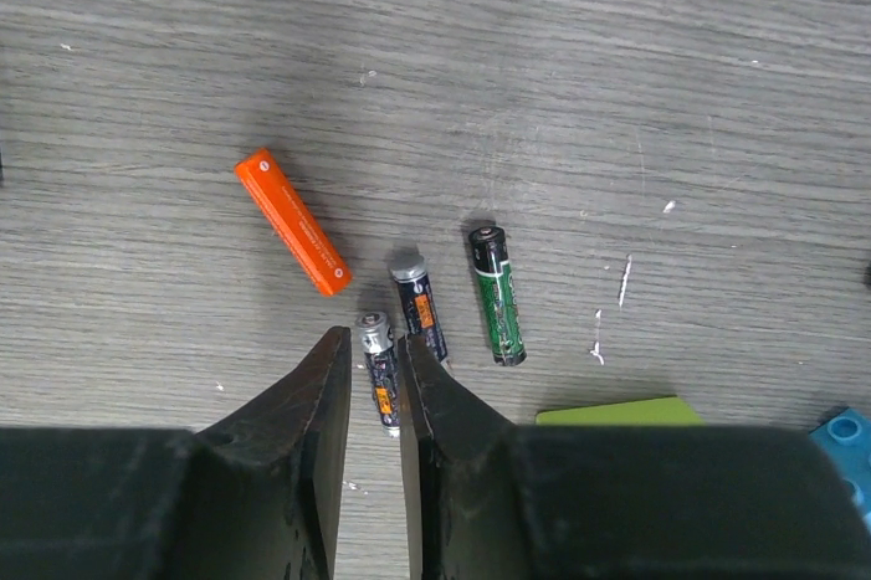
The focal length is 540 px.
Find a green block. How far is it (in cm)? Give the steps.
Pixel: (664, 411)
Endpoints: (556, 410), (692, 410)
Span in the image = 692 - 556 = 136 px
Physical span ≈ 4.5 cm
Depth = focal length * physical span / span in the image = 540 * 4.5 / 136 = 17.9 cm
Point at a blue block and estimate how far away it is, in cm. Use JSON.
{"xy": [869, 455], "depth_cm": 17.6}
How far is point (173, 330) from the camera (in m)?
0.161
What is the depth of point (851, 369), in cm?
18.4
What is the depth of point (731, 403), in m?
0.186
